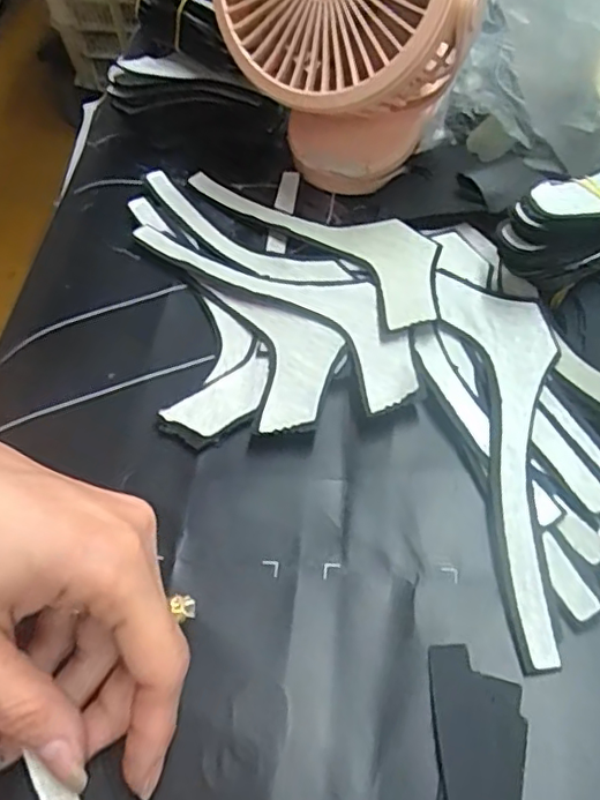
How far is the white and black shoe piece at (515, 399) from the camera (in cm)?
28.2
